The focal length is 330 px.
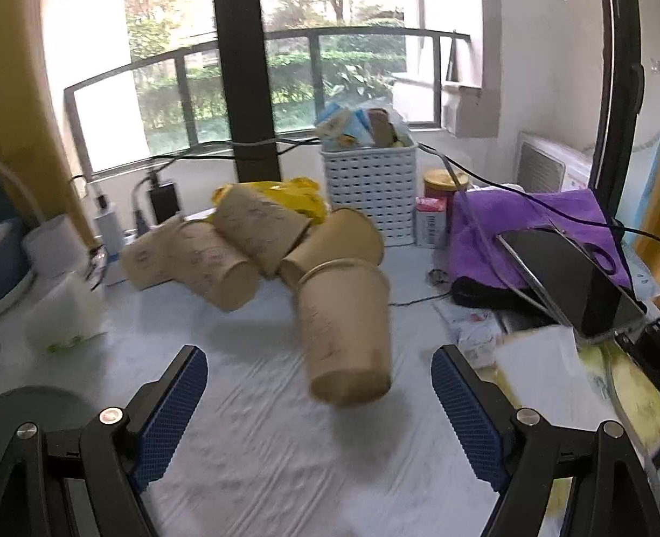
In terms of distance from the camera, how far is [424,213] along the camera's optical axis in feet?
1.115

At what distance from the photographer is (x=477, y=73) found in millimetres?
1635

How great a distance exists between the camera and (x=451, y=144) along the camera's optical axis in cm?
185.8

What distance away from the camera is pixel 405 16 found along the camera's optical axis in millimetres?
1623

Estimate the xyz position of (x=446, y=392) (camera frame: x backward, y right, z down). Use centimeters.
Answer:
(-10.1, 3.9, 4.2)

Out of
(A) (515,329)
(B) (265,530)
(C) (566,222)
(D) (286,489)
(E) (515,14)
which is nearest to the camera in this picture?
(B) (265,530)

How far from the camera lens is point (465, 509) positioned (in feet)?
0.476

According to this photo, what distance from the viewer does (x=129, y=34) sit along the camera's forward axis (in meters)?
1.280

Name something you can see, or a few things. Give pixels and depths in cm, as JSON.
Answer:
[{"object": "white tablecloth", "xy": [270, 444], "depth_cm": 19.7}, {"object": "tissue pack", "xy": [63, 315], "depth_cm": 23.9}, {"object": "white basket", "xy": [370, 191], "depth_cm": 34.0}, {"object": "purple cloth", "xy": [490, 221], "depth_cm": 31.2}, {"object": "tablet", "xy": [572, 282], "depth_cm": 22.9}]

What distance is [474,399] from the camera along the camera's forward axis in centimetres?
8.2

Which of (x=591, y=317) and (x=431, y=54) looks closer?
(x=591, y=317)

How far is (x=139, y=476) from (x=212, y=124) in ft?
6.464

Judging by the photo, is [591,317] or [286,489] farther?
[591,317]

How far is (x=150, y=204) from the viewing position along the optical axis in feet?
1.189

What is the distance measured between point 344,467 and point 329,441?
0.022m

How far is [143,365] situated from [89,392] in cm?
6.1

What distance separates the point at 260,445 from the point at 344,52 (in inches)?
81.20

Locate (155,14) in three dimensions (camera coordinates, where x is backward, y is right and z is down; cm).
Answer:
(-126.3, -96.6, -141.9)
